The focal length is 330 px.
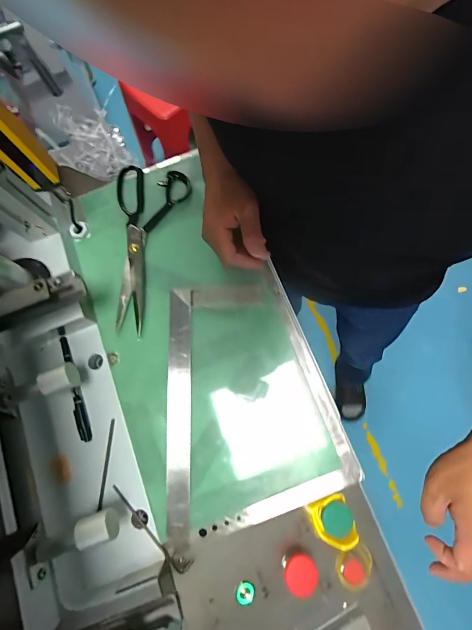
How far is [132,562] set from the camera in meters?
0.381

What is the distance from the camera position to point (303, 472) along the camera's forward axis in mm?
389

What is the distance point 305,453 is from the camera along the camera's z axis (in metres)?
0.395

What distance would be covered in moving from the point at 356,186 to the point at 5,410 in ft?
1.627

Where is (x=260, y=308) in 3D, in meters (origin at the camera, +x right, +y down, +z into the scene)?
(0.031, -0.008, 0.429)

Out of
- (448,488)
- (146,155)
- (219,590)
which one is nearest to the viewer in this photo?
(448,488)

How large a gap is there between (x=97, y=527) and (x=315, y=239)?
41.2 cm

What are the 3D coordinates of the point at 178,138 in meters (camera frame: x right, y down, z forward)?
(-0.221, -0.674, 1.262)

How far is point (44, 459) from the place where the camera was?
39.9cm

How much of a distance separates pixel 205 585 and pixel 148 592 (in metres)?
0.075

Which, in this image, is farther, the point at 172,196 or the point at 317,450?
the point at 172,196

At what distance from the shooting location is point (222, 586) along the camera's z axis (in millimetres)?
387

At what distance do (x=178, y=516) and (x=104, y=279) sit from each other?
1.049ft

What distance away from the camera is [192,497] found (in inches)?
15.38

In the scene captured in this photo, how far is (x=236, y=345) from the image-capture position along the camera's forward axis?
0.424m

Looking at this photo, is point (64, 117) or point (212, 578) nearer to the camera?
point (212, 578)

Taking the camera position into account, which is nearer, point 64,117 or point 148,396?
point 148,396

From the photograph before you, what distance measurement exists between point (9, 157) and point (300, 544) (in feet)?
1.790

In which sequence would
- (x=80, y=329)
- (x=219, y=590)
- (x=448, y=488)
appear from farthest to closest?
(x=80, y=329) → (x=219, y=590) → (x=448, y=488)

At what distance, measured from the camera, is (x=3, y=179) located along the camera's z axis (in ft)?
1.181

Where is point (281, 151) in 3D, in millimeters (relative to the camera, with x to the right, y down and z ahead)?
(56, -203, 411)

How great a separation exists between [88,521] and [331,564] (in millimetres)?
295

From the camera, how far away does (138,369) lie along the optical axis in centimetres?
43.7
